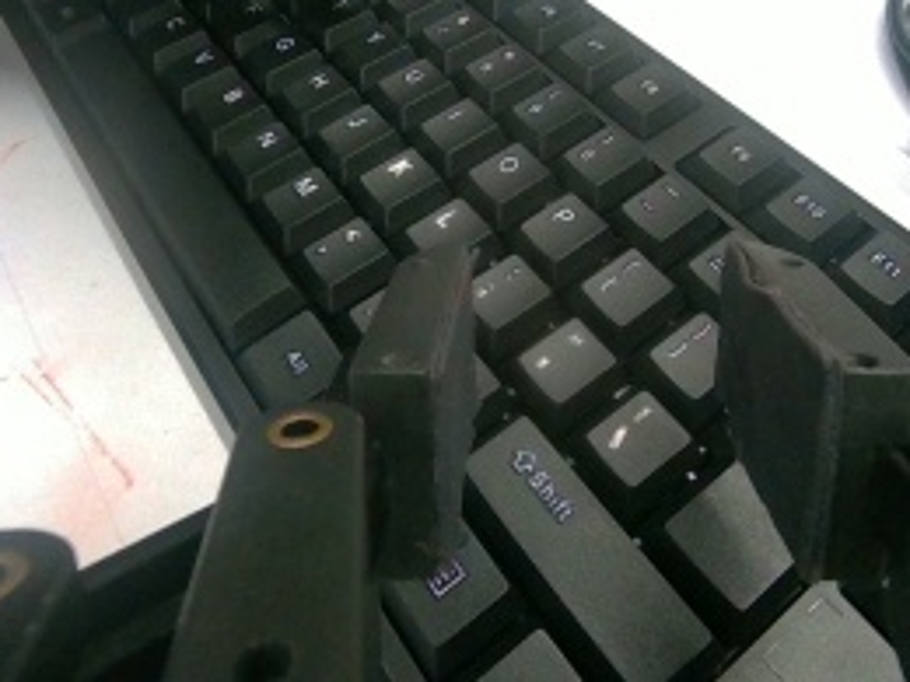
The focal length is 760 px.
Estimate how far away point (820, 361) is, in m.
0.072
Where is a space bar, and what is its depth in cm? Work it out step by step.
Pixel: (246, 292)
Edge pixels: (140, 205), (204, 161)
Size in the image = √((204 − 140)² + (205 − 161)²) = 78 px
True size ≈ 1.7 cm
Distance from the camera = focal length × true size ÷ size in the image = 760 × 1.7 ÷ 78 = 16.6 cm
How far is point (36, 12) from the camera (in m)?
0.212
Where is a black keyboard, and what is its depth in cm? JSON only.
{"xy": [414, 117], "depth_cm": 17.9}
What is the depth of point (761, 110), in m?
0.204
